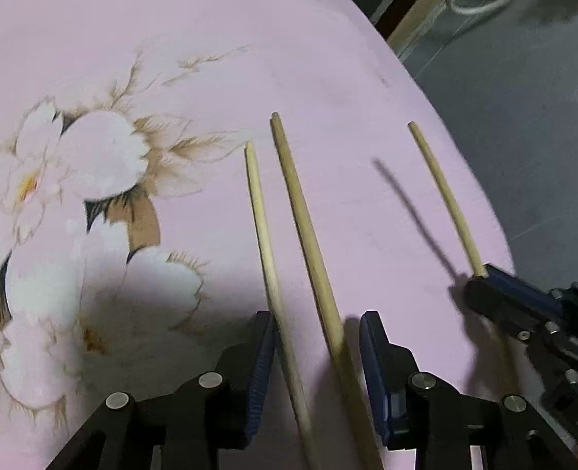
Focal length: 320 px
Is the thin chopstick at x=262, y=223 further away from the camera than the pink flowered cloth at x=170, y=29? Reply YES or NO.
NO

Please tell me the depth of the spot at pixel x=517, y=126 as seen from the camera. A rough figure will do. Tell me briefly.
It's about 60 centimeters away.

How far would I have to move to get from the pink flowered cloth at x=170, y=29 to the thin chopstick at x=262, y=223 in a straight line? A rough figure will do. Tell me briefly.
Around 16 centimeters.

The spot at pixel x=132, y=284 vs the thicker chopstick at x=308, y=234: is the first one nearer the camera? Reply YES or NO.
YES

Quick sanity check: the spot at pixel x=151, y=123 more than 9.1 centimeters out from the camera? Reply YES or NO.
YES

The spot at pixel x=313, y=144: how much farther than the spot at pixel x=210, y=277? A rough figure will do. Tell me briefly.
Something like 5 centimeters.

